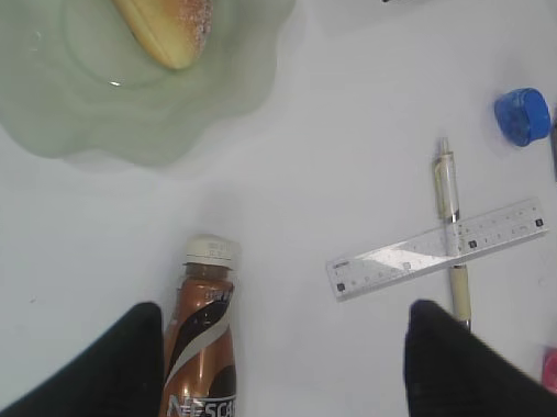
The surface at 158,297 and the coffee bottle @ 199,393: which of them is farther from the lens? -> the surface at 158,297
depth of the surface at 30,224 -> 370 mm
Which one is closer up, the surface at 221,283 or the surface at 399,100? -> the surface at 221,283
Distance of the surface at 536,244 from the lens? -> 412 mm
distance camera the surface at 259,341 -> 386 mm
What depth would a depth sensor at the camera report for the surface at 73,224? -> 374 mm
